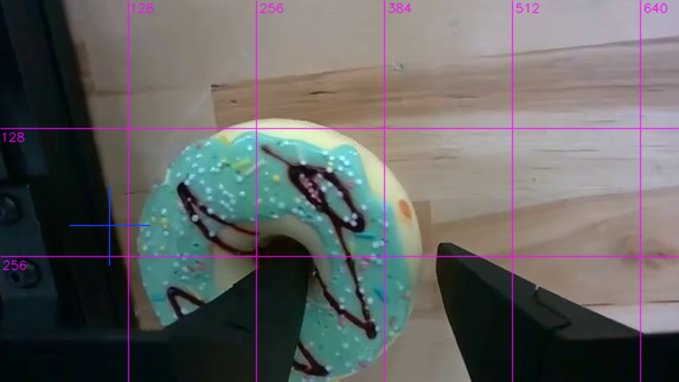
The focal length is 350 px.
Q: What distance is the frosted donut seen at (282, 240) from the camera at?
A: About 8.9cm
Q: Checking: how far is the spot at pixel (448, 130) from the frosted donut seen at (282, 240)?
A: About 6.0cm
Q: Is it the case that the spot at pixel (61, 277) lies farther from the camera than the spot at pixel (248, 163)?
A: Yes
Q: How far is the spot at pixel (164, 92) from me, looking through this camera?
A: About 11.2cm
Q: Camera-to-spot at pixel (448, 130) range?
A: About 10.7cm
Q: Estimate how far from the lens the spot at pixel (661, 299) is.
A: About 11.2cm
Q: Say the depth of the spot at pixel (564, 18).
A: About 9.7cm
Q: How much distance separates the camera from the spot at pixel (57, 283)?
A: About 10.5cm
